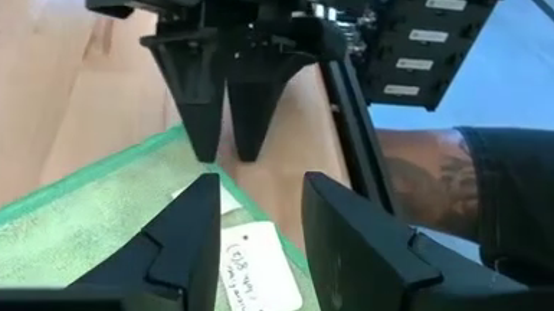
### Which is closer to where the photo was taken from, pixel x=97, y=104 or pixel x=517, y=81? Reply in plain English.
Going with pixel x=97, y=104.

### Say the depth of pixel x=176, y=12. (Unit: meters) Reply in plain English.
0.235 meters from the camera.

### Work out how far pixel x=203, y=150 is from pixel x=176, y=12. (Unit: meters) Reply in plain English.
That's roughly 0.082 meters.

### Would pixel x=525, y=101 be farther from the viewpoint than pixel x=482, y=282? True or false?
True

